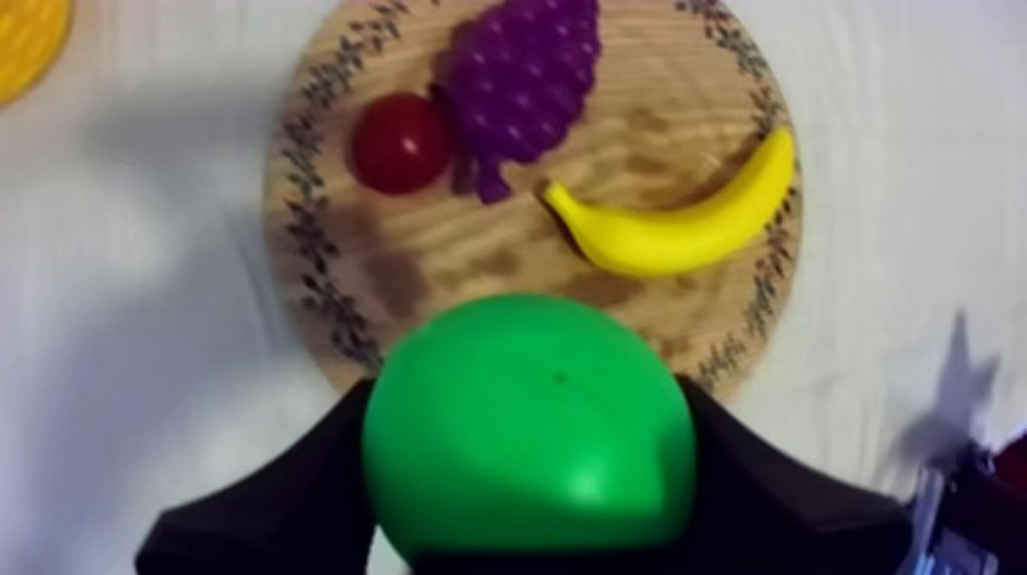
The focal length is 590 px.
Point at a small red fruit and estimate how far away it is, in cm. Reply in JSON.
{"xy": [401, 144], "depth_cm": 27.5}
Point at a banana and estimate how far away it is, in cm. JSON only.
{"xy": [644, 243], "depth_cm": 33.1}
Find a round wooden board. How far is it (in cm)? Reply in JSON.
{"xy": [382, 259], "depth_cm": 32.2}
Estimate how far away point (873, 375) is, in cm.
42.0
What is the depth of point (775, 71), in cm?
37.1
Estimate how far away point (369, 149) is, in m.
0.28
